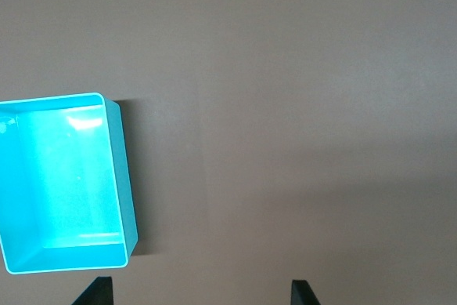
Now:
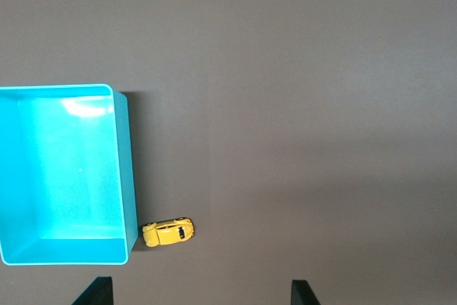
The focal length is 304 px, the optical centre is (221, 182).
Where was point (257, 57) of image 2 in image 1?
[245, 63]
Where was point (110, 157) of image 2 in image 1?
[107, 165]
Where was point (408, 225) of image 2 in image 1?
[402, 220]
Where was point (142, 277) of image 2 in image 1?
[142, 281]
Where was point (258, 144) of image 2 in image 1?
[250, 147]
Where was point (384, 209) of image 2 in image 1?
[377, 205]
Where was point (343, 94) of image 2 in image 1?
[331, 94]
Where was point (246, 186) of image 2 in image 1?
[240, 188]
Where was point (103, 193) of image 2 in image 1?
[101, 200]
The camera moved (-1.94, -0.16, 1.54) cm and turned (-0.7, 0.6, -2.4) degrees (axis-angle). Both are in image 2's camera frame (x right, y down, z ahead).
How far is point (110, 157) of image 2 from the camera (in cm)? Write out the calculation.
Same point in image 1: (107, 165)
Lens distortion: small
Without the rotation = (107, 165) rotated by (0.7, -0.6, 2.4) degrees = (104, 156)
Disparity in x = 104 - 110 = -6 px, too small to triangulate
Depth by eye ≈ 62.2 cm
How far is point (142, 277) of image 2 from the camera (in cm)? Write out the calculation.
Same point in image 1: (142, 281)
Lens distortion: small
Without the rotation = (142, 281) rotated by (0.7, -0.6, 2.4) degrees = (135, 274)
Disparity in x = 135 - 142 = -7 px, too small to triangulate
Depth by eye ≈ 67.6 cm
